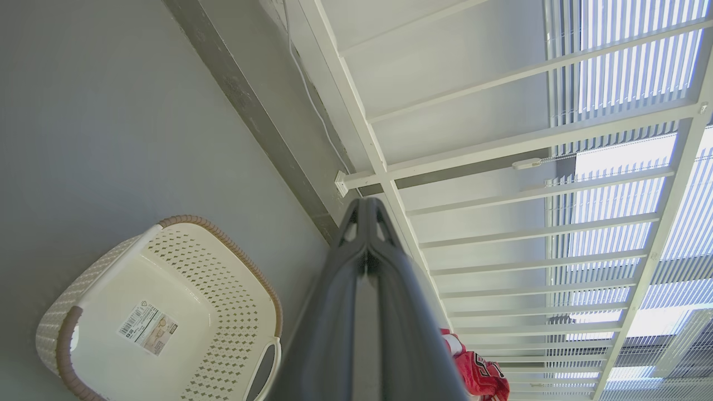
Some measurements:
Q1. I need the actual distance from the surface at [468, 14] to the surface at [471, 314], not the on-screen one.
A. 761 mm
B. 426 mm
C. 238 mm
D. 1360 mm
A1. D. 1360 mm

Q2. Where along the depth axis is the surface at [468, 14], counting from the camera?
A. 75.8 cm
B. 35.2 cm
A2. A. 75.8 cm

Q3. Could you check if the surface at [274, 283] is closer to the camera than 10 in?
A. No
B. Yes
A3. A. No

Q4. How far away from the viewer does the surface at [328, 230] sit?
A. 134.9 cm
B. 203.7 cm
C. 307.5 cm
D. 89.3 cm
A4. D. 89.3 cm

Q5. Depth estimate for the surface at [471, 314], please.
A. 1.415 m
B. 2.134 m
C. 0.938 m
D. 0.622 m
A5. A. 1.415 m

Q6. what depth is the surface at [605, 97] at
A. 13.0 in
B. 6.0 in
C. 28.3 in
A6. C. 28.3 in

